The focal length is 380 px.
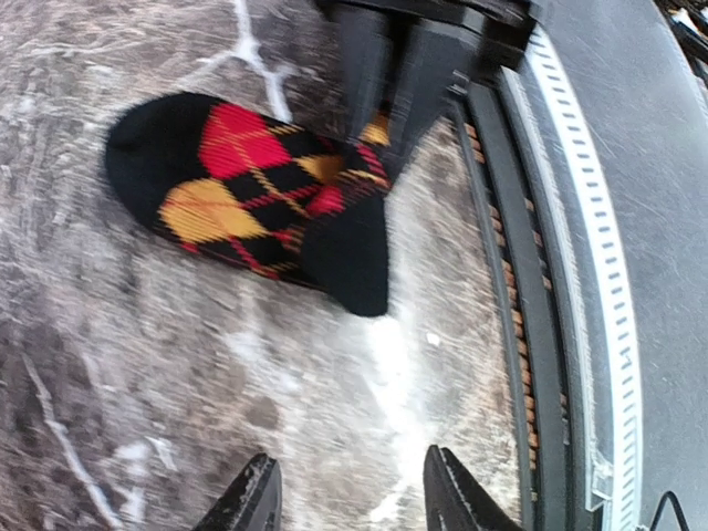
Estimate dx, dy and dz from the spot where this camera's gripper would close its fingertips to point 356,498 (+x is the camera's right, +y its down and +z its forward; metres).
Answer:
(0.003, 0.058, 0.069)

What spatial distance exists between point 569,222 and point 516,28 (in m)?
0.139

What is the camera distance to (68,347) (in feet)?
0.460

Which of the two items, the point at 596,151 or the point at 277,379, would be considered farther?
the point at 596,151

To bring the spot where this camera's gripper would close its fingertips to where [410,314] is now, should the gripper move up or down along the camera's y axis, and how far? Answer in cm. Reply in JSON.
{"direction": "up", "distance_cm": 3.1}

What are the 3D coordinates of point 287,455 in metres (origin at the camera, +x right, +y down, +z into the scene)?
(-0.026, 0.086, 0.158)

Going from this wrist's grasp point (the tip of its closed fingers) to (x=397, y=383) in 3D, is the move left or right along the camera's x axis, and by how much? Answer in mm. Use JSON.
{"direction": "right", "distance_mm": 23}

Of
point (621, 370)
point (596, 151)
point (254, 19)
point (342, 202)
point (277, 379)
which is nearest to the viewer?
point (342, 202)

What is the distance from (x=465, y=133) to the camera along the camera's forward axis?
0.681 feet

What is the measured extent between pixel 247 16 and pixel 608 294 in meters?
0.292

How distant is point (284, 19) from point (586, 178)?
0.226 meters

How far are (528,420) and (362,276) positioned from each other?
14.9 cm

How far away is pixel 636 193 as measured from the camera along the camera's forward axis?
24.0 cm

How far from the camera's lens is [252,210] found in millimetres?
162

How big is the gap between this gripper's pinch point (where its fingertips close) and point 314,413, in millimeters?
74

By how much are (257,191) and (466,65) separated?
103 mm

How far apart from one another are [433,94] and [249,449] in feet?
0.552

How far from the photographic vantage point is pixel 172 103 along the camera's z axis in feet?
0.476

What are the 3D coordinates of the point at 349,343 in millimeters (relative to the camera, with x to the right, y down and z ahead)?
(2, 35, 173)

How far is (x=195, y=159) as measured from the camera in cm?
15.7

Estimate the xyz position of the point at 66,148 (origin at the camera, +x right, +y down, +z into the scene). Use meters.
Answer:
(-0.142, -0.061, 0.152)

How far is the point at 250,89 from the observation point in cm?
18.0

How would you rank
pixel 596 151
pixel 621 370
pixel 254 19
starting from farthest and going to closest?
pixel 596 151
pixel 621 370
pixel 254 19

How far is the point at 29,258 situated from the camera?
14.1cm

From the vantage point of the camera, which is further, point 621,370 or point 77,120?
point 621,370

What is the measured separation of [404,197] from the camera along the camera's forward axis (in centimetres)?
19.0

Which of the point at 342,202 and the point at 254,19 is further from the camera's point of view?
the point at 254,19
